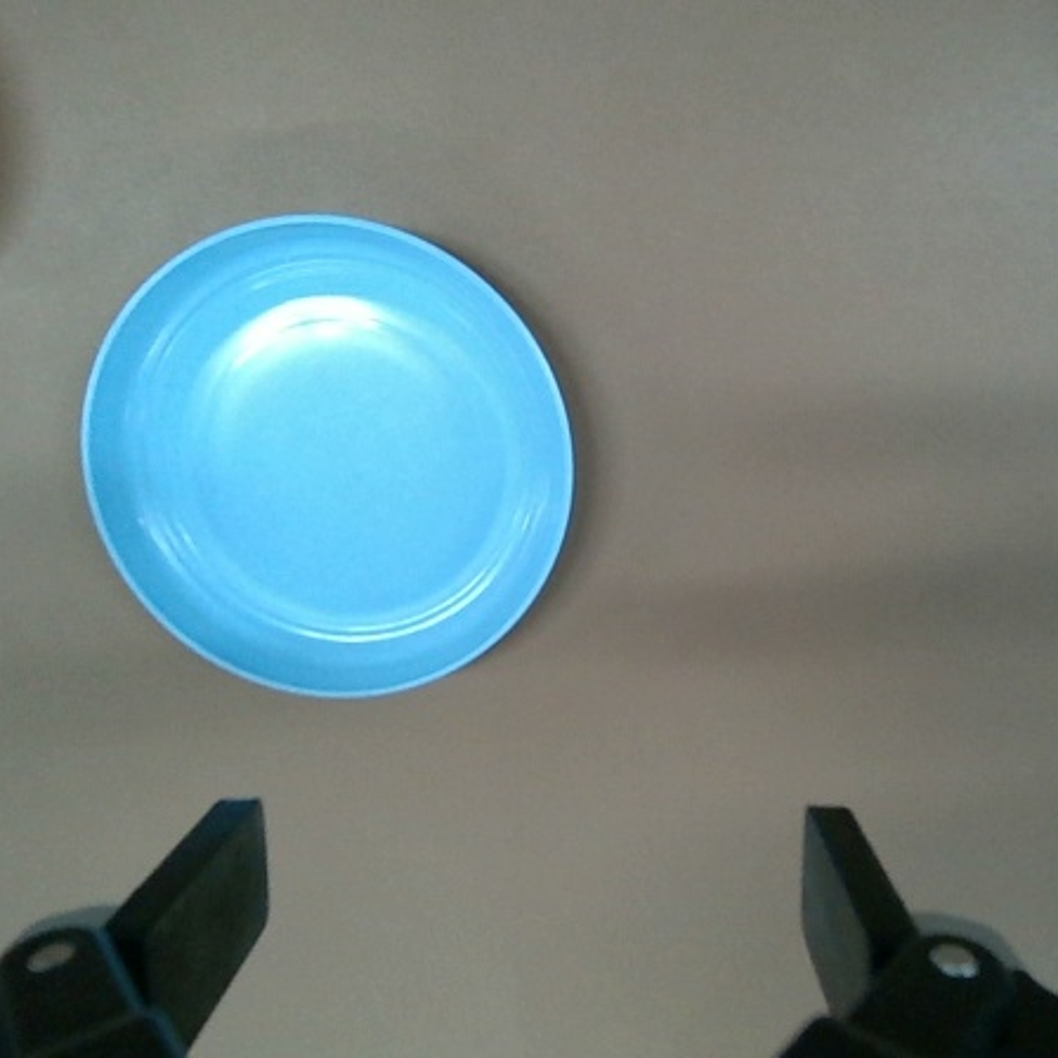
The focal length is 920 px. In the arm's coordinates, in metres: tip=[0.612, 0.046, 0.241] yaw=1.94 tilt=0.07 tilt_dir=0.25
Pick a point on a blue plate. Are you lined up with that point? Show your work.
Blue plate: at (327, 433)
Spot straight below the gripper: (578, 527)
Offset right in the image ≈ -0.106 m
Offset up in the image ≈ 0.043 m
Image right, in the arm's axes = (cos(yaw), sin(yaw)) = (cos(1.94), sin(1.94)) = (-0.361, 0.933)
Image up, in the arm's axes = (-sin(yaw), cos(yaw)) = (-0.933, -0.361)
Move = offset right × image right + offset up × image up = -0.106 × (-0.361, 0.933) + 0.043 × (-0.933, -0.361) = (-0.002, -0.114) m
Goal = tip + move = (0.612, 0.046) + (-0.002, -0.114) = (0.610, -0.068) m
Distance to move = √((-0.002)² + (-0.114)²) = 0.114 m
Lined up (within 0.02 m)? 0.114 ≥ 0.02, so no
